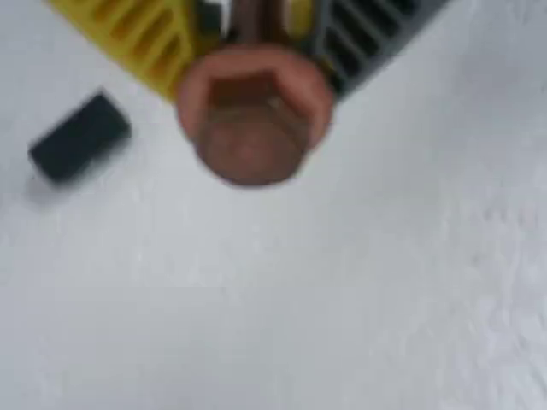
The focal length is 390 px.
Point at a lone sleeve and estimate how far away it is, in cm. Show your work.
Location: (79, 137)
Edges: (41, 172), (119, 111)
Apparent span = sqrt((119 - 41)^2 + (172 - 111)^2) = 99 px
Real span: about 6.5 cm
Depth = focal length * real span / apparent span = 390 * 6.5 / 99 = 25.6 cm
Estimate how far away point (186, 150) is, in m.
0.289
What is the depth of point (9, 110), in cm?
27.1
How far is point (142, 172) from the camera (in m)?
0.282
